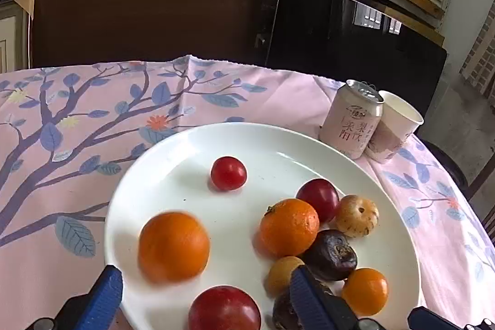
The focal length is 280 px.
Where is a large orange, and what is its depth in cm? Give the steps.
Pixel: (172, 241)
Endpoints: (138, 247), (209, 247)
Size in pixels = 209 − 138 = 71 px
Actual size ≈ 4.3 cm
Depth = focal length × actual size ÷ size in pixels = 280 × 4.3 ÷ 71 = 17.0 cm
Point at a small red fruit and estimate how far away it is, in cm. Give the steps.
Pixel: (228, 175)
Endpoints: (210, 173), (246, 173)
Size in pixels = 246 − 210 = 36 px
Actual size ≈ 3.1 cm
Depth = focal length × actual size ÷ size in pixels = 280 × 3.1 ÷ 36 = 24.1 cm
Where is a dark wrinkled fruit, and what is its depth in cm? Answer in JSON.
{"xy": [330, 257], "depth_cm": 19.0}
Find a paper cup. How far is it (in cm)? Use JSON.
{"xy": [401, 119], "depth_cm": 27.7}
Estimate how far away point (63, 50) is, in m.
0.813
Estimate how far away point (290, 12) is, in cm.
77.9
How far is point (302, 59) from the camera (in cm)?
90.7
